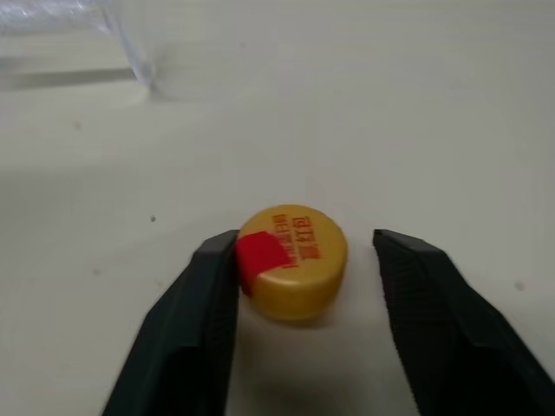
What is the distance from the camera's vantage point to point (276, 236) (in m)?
0.091

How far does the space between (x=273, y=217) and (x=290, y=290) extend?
2.2 centimetres

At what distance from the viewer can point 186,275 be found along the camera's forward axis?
0.247 ft

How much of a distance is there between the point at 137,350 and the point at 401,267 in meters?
0.065

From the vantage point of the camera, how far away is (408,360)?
8.2 cm

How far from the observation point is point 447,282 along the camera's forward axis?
0.236 ft

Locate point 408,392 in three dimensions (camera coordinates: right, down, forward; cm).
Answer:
(3.3, 4.5, 8.3)

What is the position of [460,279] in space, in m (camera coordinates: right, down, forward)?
(0.040, 0.015, 0.073)

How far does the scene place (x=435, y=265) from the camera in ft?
0.254

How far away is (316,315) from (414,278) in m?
0.028

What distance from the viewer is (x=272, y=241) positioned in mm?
90

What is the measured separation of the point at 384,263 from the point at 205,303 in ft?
0.181

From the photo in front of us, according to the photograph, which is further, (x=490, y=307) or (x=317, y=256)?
(x=317, y=256)

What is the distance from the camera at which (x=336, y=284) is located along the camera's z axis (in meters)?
0.089

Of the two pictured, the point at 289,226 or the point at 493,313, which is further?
the point at 289,226

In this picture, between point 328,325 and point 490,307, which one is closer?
point 490,307

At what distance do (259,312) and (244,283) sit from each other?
0.048ft

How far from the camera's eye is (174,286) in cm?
7.2

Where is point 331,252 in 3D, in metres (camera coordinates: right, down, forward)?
(0.015, 0.011, 0.090)

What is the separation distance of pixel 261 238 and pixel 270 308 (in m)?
0.018

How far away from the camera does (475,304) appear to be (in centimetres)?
6.7
